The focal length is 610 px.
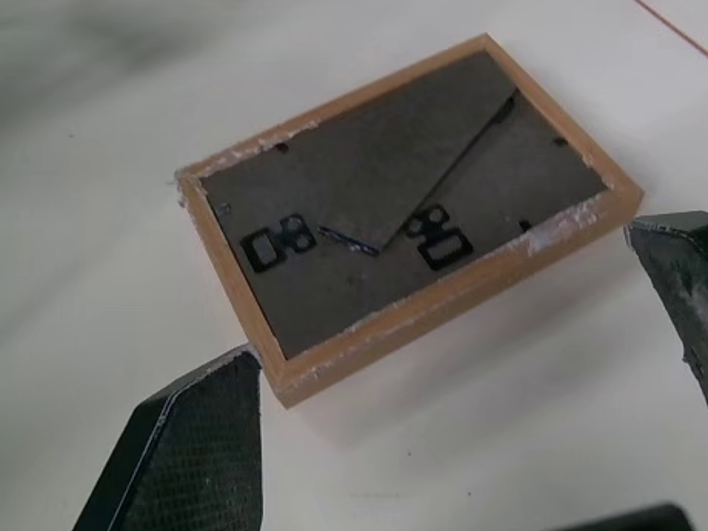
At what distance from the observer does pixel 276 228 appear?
23.5 cm

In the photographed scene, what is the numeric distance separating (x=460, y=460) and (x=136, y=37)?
0.955 ft

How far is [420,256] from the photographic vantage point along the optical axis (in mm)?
223

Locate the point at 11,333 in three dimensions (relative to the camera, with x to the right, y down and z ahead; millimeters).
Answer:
(-145, 29, 265)

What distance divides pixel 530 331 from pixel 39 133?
0.268 metres

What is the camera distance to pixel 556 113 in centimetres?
25.2

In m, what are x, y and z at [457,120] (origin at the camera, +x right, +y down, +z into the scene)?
(0.044, -0.061, 0.253)

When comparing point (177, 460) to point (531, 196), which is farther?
point (531, 196)

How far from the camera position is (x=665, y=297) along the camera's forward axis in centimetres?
9.1

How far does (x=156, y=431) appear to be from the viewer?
0.249 ft

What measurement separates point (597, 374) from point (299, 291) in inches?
4.34

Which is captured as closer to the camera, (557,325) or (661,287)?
(661,287)

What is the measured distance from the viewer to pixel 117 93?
1.084 ft

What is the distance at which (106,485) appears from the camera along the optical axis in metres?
0.071

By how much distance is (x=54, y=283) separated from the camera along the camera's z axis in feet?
0.898

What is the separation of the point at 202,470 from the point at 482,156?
0.627 feet

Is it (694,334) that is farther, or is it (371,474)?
(371,474)

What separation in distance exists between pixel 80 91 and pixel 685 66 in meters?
0.310

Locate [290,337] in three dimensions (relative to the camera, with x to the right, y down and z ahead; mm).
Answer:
(-22, 25, 212)

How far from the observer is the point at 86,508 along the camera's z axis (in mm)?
70

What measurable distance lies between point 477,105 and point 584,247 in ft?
0.249
